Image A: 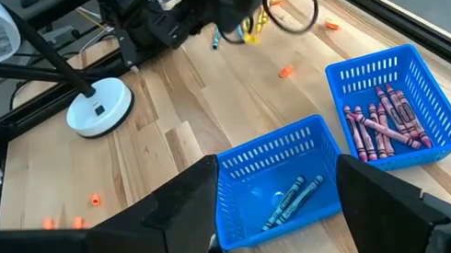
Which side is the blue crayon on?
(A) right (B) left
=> A
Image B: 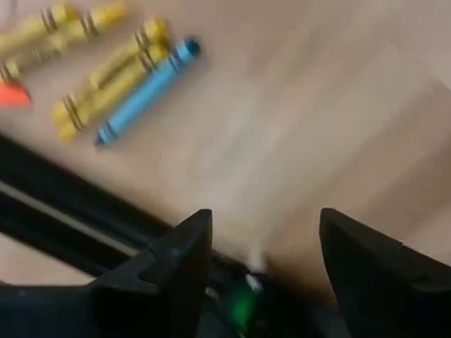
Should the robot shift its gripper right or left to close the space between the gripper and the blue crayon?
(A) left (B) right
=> A
